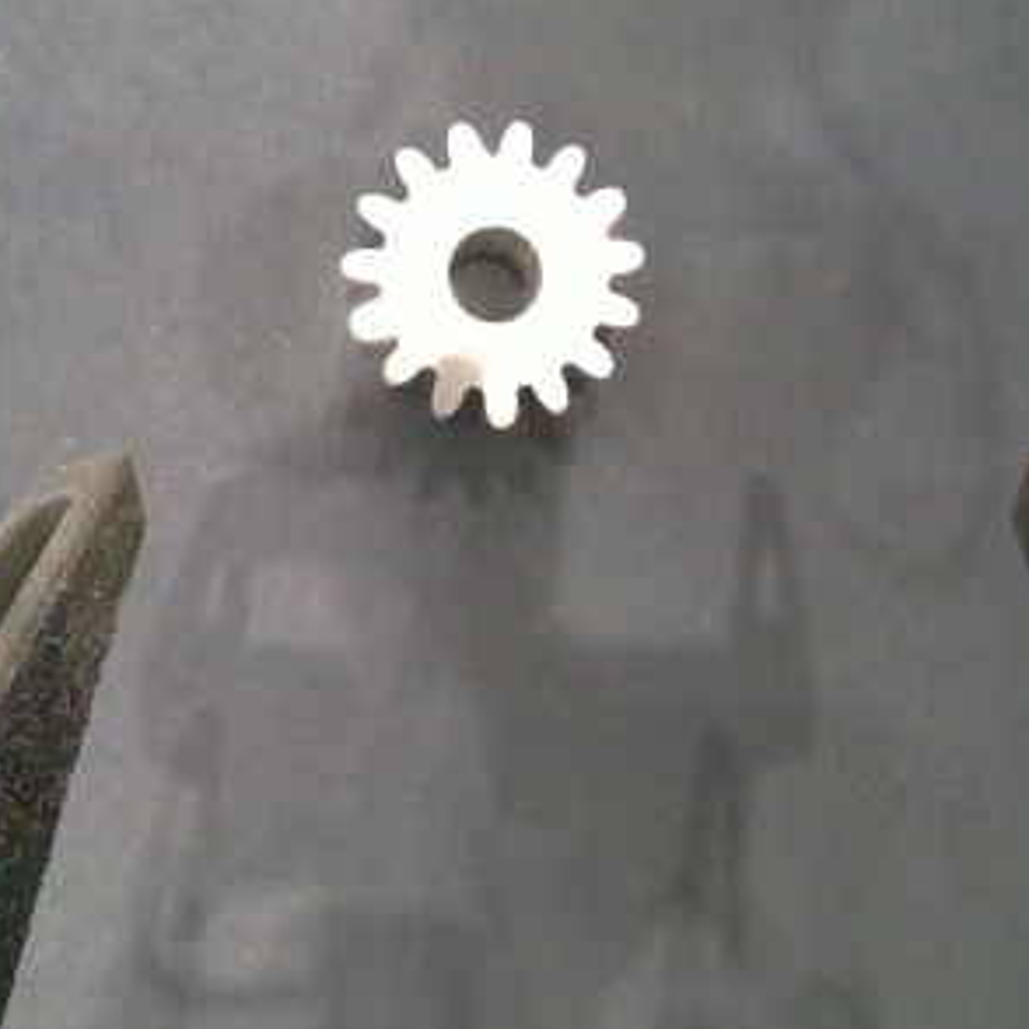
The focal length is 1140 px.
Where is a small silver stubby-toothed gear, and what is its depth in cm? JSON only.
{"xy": [495, 208], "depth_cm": 18.8}
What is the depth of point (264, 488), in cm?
21.9
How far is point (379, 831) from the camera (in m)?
0.227
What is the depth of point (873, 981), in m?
0.238
